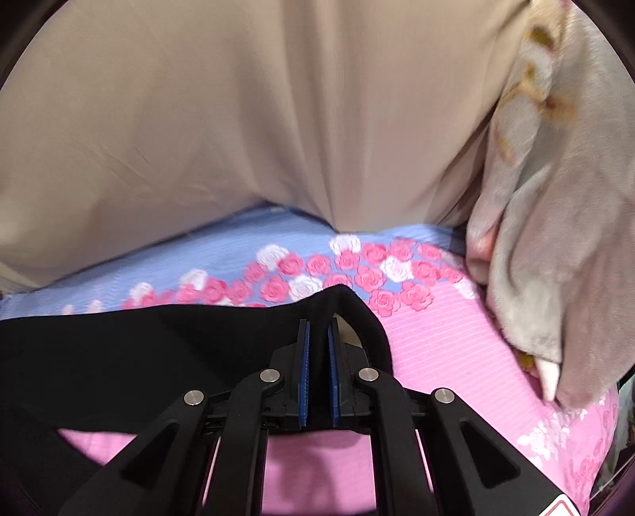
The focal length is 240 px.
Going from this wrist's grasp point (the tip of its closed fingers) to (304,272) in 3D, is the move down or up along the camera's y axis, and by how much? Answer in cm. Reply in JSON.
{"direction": "up", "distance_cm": 3.0}

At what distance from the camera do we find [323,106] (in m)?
0.203

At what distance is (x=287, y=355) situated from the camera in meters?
0.093

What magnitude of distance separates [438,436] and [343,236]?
0.263 metres

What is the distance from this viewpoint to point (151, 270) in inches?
11.09

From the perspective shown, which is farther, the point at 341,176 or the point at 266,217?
the point at 266,217

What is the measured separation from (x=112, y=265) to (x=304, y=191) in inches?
12.88

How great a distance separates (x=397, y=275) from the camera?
0.256 m

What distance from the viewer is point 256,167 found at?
0.260 meters

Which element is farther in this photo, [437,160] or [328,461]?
[437,160]

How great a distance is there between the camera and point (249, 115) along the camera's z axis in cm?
20.5

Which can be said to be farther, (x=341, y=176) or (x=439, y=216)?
(x=439, y=216)

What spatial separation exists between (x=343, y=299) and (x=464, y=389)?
0.138 metres

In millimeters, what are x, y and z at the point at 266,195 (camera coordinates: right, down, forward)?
(-67, -92, 303)

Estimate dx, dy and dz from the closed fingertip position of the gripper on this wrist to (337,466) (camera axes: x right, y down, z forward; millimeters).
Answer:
(12, 104, 1)

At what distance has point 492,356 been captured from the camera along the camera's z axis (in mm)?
180

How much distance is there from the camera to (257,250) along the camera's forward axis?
29.2 cm

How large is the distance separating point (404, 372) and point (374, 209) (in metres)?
0.203

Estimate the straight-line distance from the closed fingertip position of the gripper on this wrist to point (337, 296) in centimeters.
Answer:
3.0

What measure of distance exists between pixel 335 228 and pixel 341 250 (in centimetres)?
4.0

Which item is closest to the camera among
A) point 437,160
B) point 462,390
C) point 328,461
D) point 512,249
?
point 328,461

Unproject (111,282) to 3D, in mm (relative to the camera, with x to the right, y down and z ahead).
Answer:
(-312, 24, 272)

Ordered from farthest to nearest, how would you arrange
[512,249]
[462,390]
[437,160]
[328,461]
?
[437,160] → [512,249] → [462,390] → [328,461]

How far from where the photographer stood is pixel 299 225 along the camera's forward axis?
31.8cm

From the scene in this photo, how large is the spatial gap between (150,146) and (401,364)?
0.314m

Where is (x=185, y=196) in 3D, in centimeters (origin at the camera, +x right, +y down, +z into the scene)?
(-16.0, -8.4, 25.5)

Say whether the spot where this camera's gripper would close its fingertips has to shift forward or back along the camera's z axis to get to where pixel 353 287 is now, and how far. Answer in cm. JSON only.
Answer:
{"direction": "forward", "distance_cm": 12.0}
